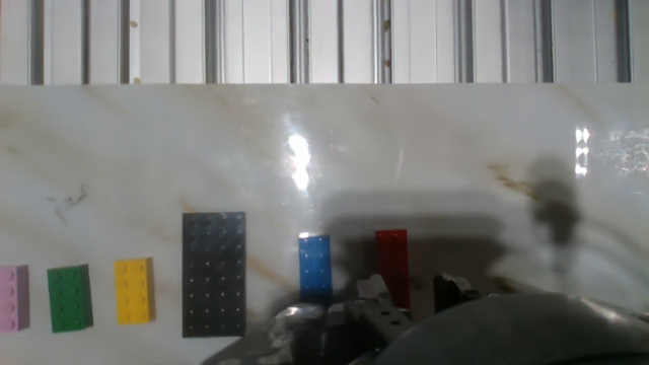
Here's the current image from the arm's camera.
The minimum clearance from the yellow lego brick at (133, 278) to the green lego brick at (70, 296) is 1.4 cm.
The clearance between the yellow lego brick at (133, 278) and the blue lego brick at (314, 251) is 7.4 cm.
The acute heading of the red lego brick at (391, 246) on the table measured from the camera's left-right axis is 86 degrees.
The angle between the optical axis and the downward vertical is 4 degrees.
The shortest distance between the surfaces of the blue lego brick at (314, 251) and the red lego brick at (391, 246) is 2.4 cm.
